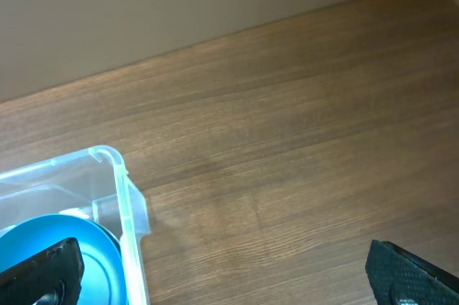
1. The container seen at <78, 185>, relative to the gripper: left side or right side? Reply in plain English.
From what I can see, left.
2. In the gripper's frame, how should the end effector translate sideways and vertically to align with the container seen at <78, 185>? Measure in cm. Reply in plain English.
Move 19.3 cm left and 12.9 cm down.
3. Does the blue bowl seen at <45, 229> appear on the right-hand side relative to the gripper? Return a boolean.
false
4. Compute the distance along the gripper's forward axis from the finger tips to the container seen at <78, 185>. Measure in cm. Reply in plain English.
24.2 cm.
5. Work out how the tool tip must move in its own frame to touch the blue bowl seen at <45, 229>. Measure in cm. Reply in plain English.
Shift 23.4 cm left, 17.9 cm down and 21.9 cm forward.
